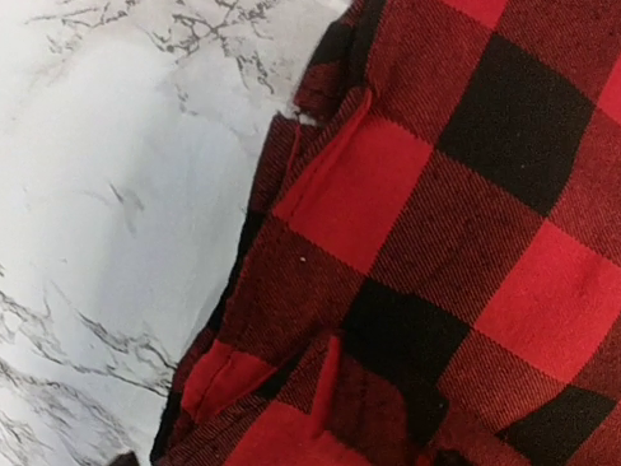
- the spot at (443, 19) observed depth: 0.104 meters
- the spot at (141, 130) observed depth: 0.122 meters
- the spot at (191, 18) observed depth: 0.113 meters
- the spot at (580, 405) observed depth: 0.126 meters
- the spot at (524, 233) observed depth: 0.114 meters
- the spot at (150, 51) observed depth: 0.116 meters
